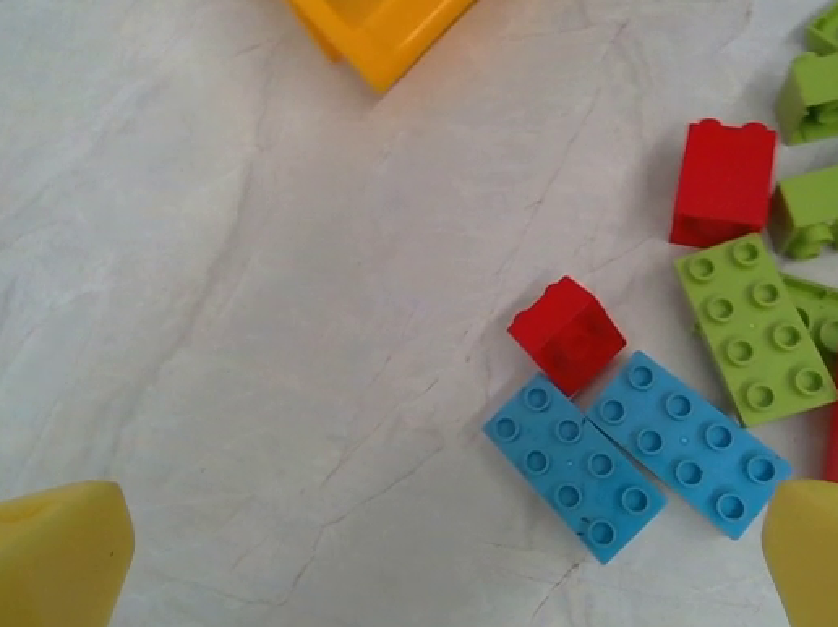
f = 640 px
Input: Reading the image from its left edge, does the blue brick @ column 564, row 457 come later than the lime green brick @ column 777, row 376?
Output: No
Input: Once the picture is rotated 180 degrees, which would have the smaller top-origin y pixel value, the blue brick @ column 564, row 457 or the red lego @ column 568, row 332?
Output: The blue brick
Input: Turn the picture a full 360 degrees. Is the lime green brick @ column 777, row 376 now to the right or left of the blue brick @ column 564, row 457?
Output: Right
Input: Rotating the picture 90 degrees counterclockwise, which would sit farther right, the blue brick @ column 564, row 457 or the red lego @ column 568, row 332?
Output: The blue brick
